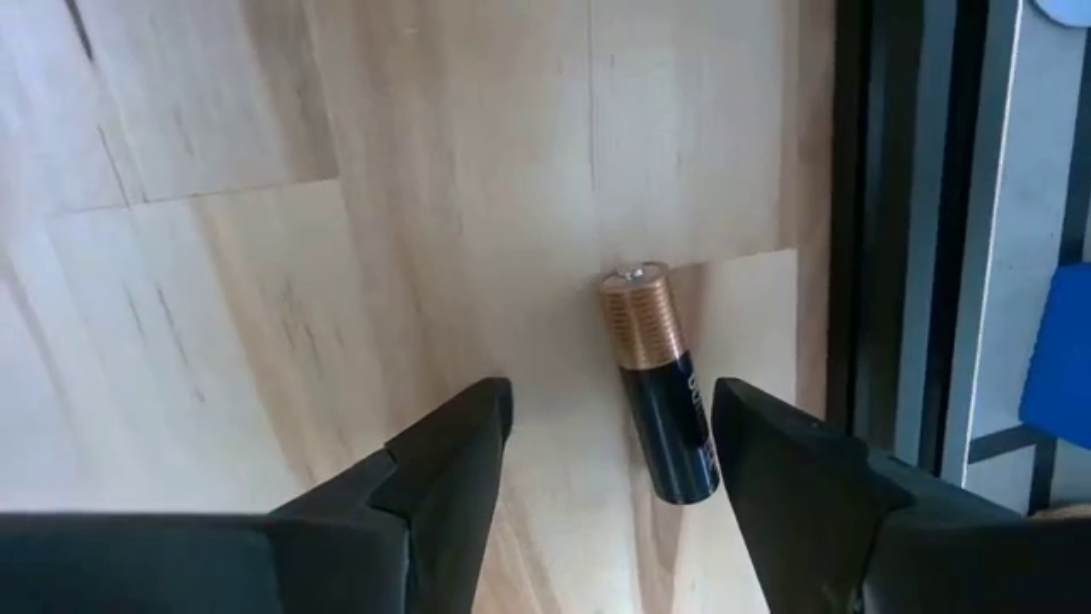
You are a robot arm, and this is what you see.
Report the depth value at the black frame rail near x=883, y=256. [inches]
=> Roughly 4.5 inches
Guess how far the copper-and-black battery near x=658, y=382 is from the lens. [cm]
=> Roughly 10.3 centimeters
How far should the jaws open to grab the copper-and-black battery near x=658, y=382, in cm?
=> Roughly 1.3 centimeters
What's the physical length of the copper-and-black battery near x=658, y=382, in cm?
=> Roughly 4.9 centimeters
